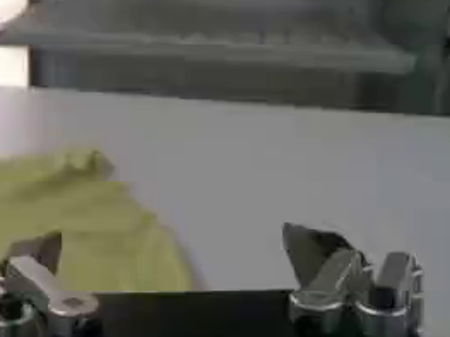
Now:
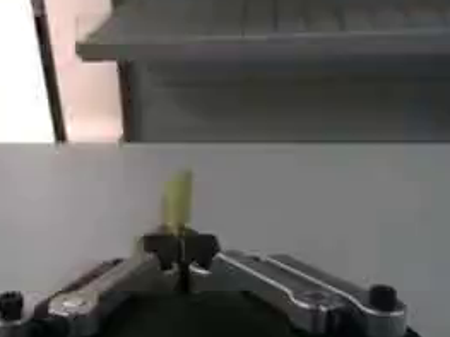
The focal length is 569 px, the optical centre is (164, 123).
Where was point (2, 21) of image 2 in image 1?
out of view
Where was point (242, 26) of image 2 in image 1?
[129, 30]
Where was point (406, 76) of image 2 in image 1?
[268, 89]
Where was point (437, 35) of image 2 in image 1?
[276, 51]
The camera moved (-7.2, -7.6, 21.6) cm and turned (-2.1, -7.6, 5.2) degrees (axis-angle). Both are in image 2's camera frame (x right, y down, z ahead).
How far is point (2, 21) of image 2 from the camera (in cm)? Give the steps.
Same point in image 1: out of view, so can't triangulate
Depth ≈ 171.1 cm
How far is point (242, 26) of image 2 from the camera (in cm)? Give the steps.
Same point in image 1: (129, 30)
Lens distortion: small
Without the rotation = (129, 30) rotated by (2.1, 7.6, -5.2) degrees = (195, 9)
Shift in x = 195 − 242 = -47 px
Pixels from centre = 195 − 164 = 31 px
Depth = (focal length × move right − pixels from centre × move ahead) ÷ shift = (569 × (-7.2) − 31 × 21.6) ÷ (-47) = (-4096.8 − 669.6) ÷ (-47) = -4766.4 ÷ (-47) = 101.4 cm
